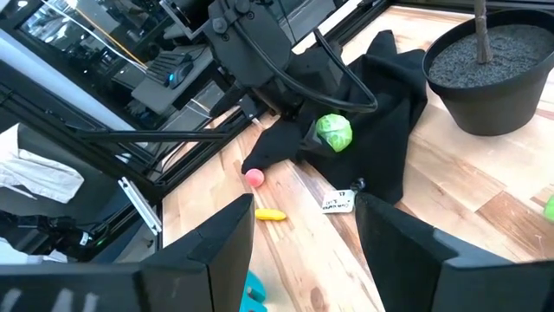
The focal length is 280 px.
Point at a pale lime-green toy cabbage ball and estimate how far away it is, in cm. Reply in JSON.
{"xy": [333, 129], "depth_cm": 42.0}
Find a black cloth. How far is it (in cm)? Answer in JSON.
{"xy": [372, 159], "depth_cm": 39.9}
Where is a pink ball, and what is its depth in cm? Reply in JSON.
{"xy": [254, 177], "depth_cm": 51.4}
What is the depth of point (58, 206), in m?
1.567
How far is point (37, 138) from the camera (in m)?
1.524
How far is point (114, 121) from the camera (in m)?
3.303
